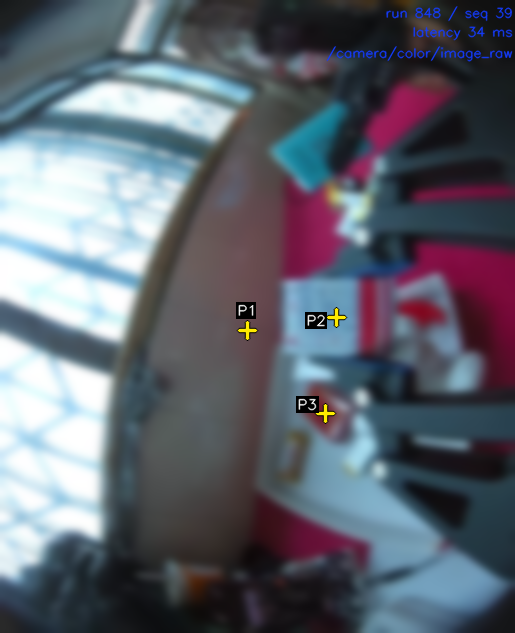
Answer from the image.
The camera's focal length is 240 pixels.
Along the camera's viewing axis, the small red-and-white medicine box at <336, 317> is 0.095 metres out.
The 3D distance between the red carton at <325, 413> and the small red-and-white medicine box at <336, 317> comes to 0.231 metres.
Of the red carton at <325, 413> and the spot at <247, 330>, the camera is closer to the red carton at <325, 413>.
